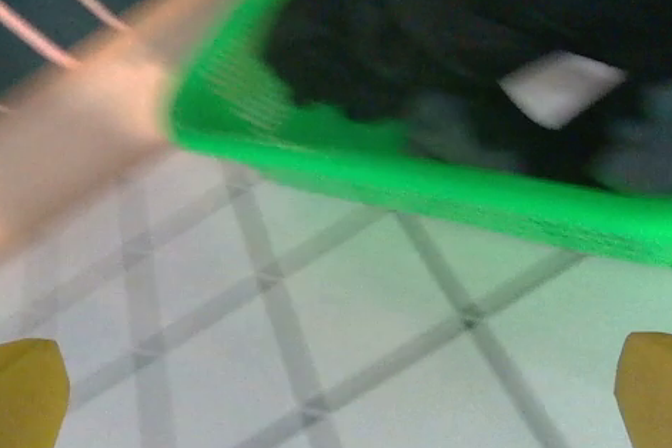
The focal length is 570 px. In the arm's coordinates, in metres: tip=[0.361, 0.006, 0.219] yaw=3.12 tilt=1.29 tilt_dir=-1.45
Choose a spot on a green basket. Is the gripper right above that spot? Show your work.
Green basket: pixel (443, 189)
Spot straight below the gripper: below the image
Error right in the image ≈ 0.001 m
Error up in the image ≈ 0.120 m
Image right, in the arm's axes = (cos(yaw), sin(yaw)) = (cos(3.12), sin(3.12)) = (-1.000, 0.022)
Image up, in the arm's axes = (-sin(yaw), cos(yaw)) = (-0.022, -1.000)
Move = error right × image right + error up × image up = 0.001 × (-1.000, 0.022) + 0.120 × (-0.022, -1.000) = (-0.004, -0.120) m
Goal = tip + move = (0.361, 0.006) + (-0.004, -0.120) = (0.357, -0.114) m
Distance to move = √((-0.004)² + (-0.120)²) = 0.120 m
Lined up (within 0.02 m)? 0.120 ≥ 0.02, so no
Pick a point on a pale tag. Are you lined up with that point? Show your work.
Pale tag: pixel (562, 90)
Spot straight below the gripper: below the image
Error right in the image ≈ 0.065 m
Error up in the image ≈ 0.183 m
Image right, in the arm's axes = (cos(yaw), sin(yaw)) = (cos(3.12), sin(3.12)) = (-1.000, 0.022)
Image up, in the arm's axes = (-sin(yaw), cos(yaw)) = (-0.022, -1.000)
Move = error right × image right + error up × image up = 0.065 × (-1.000, 0.022) + 0.183 × (-0.022, -1.000) = (-0.069, -0.182) m
Goal = tip + move = (0.361, 0.006) + (-0.069, -0.182) = (0.292, -0.176) m
Distance to move = √((-0.069)² + (-0.182)²) = 0.195 m
Lined up (within 0.02 m)? 0.195 ≥ 0.02, so no
